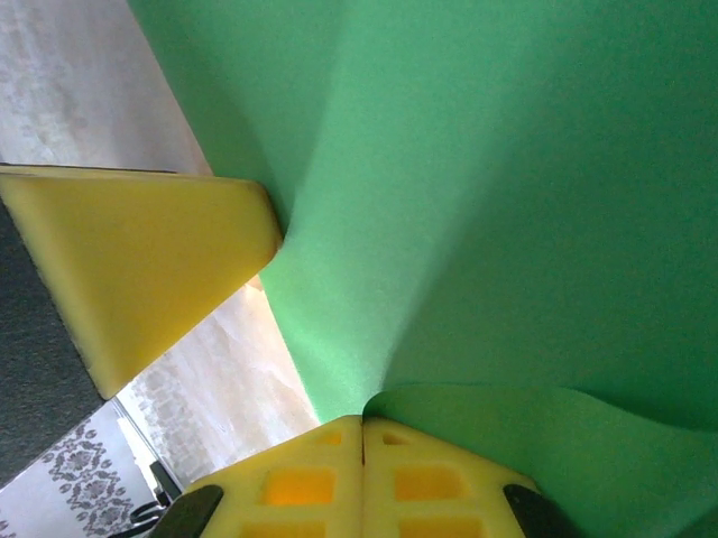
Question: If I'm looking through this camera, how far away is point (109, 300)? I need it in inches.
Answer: 2.6 in.

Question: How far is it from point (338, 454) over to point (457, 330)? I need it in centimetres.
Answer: 3.0 cm.

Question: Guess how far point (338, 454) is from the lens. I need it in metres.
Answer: 0.073 m.

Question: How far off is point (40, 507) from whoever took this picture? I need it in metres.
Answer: 0.606 m.

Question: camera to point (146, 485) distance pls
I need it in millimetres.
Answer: 712 mm.

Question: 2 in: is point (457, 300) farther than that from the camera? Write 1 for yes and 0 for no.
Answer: 1

